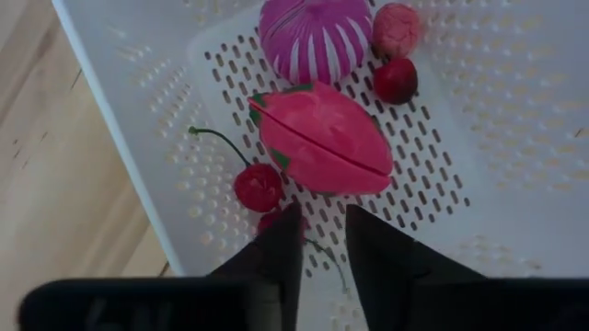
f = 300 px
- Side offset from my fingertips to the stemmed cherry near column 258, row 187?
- Around 1.2 in to the left.
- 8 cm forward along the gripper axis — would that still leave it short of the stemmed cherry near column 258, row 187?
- No
